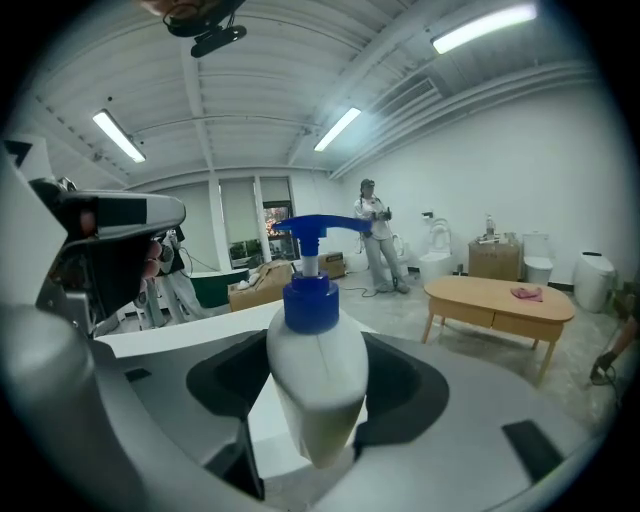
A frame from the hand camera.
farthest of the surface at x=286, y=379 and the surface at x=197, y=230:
The surface at x=197, y=230.
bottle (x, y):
x=317, y=390
